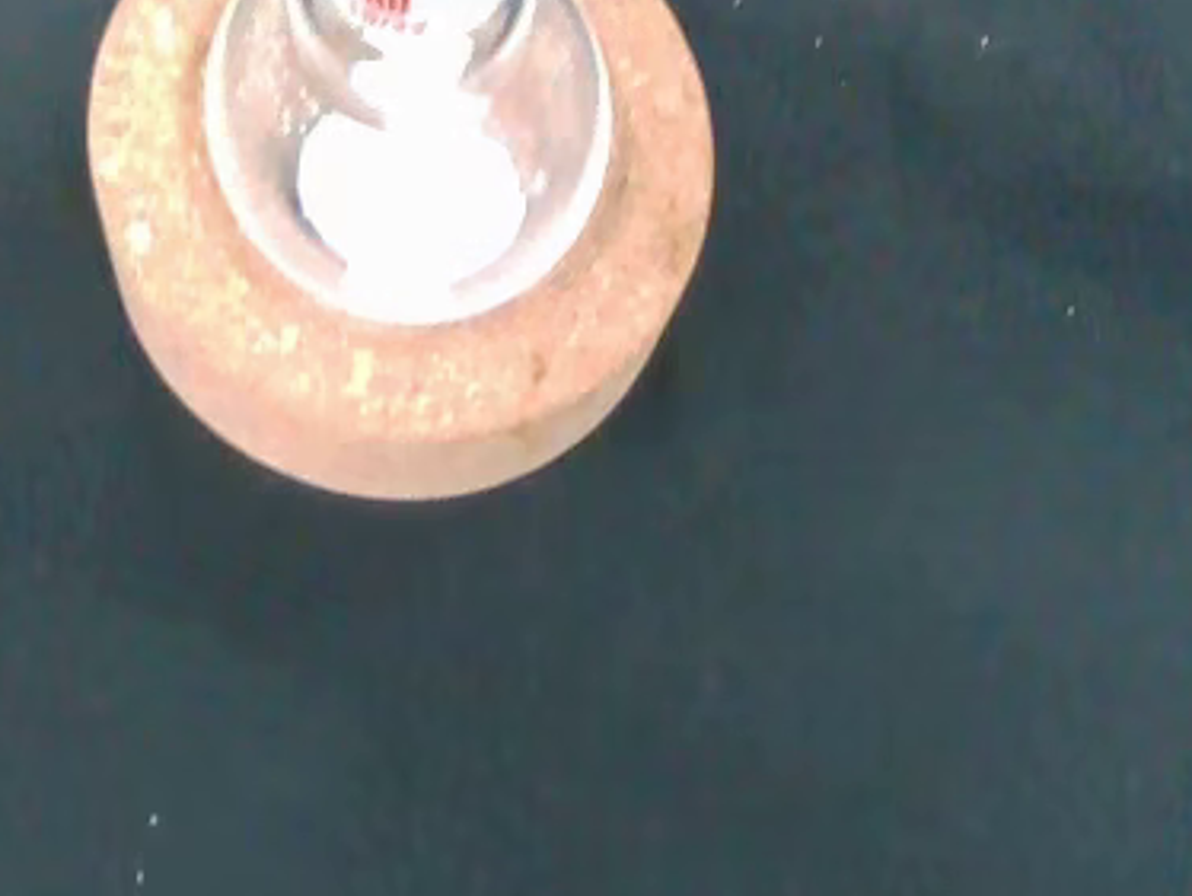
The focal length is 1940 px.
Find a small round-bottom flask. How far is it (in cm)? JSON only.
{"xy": [406, 84], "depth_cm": 21.1}
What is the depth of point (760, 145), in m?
0.284
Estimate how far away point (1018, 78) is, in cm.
29.2
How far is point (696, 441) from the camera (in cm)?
27.5
